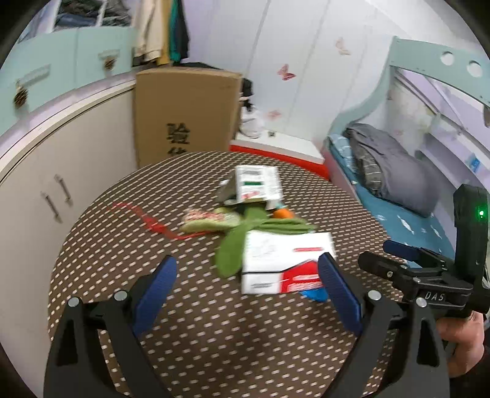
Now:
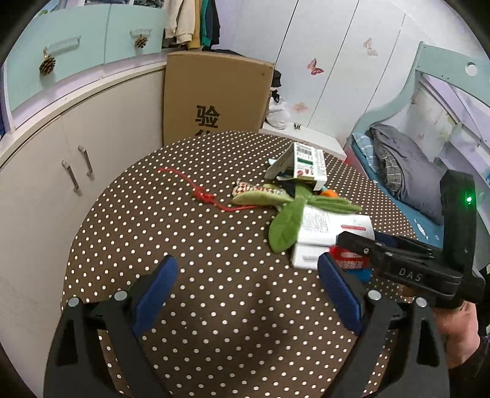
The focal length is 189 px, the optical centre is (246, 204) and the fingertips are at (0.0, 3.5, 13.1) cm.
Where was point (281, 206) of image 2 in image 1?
[228, 232]
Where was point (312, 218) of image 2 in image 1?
[259, 243]
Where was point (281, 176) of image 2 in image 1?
[232, 199]
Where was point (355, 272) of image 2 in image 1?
[311, 293]
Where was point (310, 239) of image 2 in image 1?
[257, 266]
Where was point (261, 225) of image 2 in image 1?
[212, 251]
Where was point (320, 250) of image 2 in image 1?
[270, 275]
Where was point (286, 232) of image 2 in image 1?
[230, 260]
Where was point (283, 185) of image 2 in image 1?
[236, 208]
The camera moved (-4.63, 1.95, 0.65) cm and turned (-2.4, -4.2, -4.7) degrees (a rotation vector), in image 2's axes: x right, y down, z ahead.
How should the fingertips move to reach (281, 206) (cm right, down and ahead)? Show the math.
Match in image 1: (228, 232)
Lens distortion: small
Without the rotation = (228, 232) rotated by (2.4, 4.2, 4.7) degrees = (240, 223)
Shift in x = 240 − 281 = -41 px
Pixels from centre = 240 − 246 = -6 px
Depth = (focal length × move right − pixels from centre × move ahead) ÷ shift = (189 × (-4.63) − (-6) × 0.65) ÷ (-41) = (-875.07 − (-3.9)) ÷ (-41) = -871.17 ÷ (-41) = 21.2 cm
Right of the camera = (x − centre x) × depth ÷ focal length = (281 − 246) × 21.2 ÷ 189 = 3.9 cm
Down from the camera = (y − centre y) × depth ÷ focal length = (206 − 204) × 21.2 ÷ 189 = 0.2 cm
From the fingertips = (right, down, depth) − fingertips = (3.9, 0.2, 21.2) − (0.0, 3.5, 13.1) = (3.9, -3.3, 8.1) cm
Between the fingers? no
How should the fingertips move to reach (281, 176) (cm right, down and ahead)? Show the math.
Match in image 1: (232, 199)
Lens distortion: small
Without the rotation = (232, 199) rotated by (2.4, 4.2, 4.7) degrees = (247, 191)
Shift in x = 247 − 281 = -34 px
Pixels from centre = 247 − 246 = 1 px
Depth = (focal length × move right − pixels from centre × move ahead) ÷ shift = (189 × (-4.63) − 1 × 0.65) ÷ (-34) = (-875.07 − 0.65) ÷ (-34) = -875.72 ÷ (-34) = 25.8 cm
Right of the camera = (x − centre x) × depth ÷ focal length = (281 − 246) × 25.8 ÷ 189 = 4.8 cm
Down from the camera = (y − centre y) × depth ÷ focal length = (176 − 204) × 25.8 ÷ 189 = -3.8 cm
From the fingertips = (right, down, depth) − fingertips = (4.8, -3.8, 25.8) − (0.0, 3.5, 13.1) = (4.8, -7.3, 12.7) cm
Between the fingers? no
